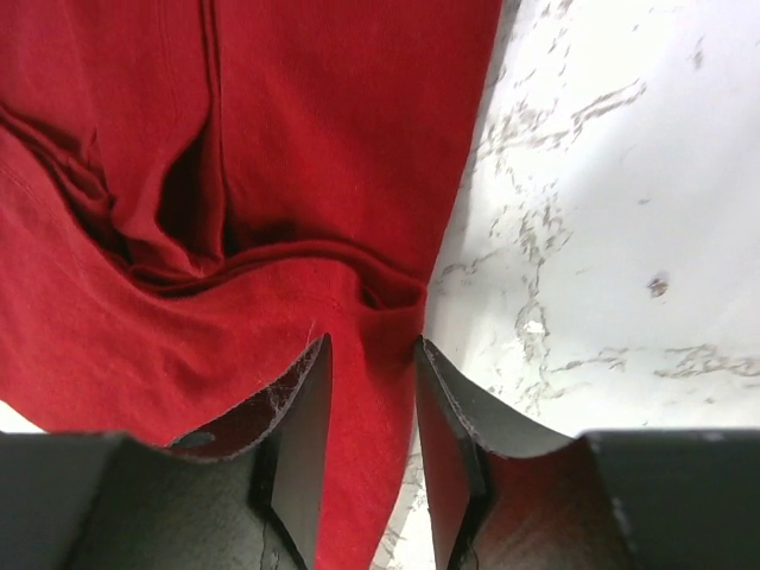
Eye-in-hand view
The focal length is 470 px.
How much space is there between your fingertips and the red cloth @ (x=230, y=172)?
8.0 centimetres
